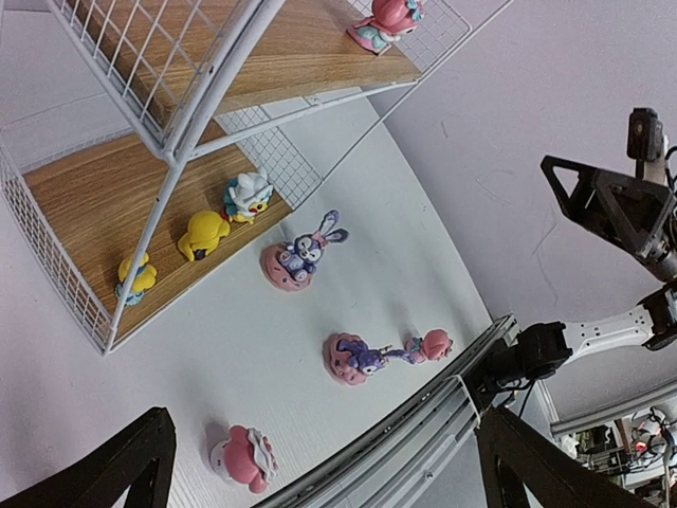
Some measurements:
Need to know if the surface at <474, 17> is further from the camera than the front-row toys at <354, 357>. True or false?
true
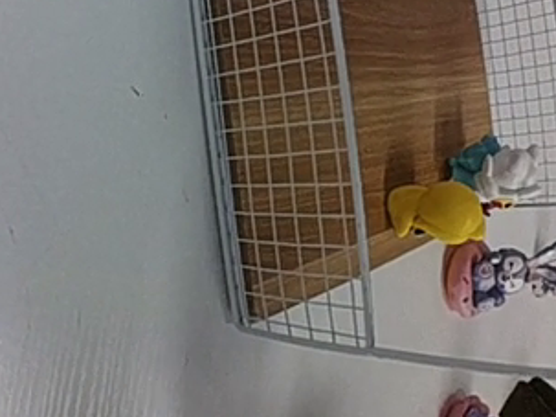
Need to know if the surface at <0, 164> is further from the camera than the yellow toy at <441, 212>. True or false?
false
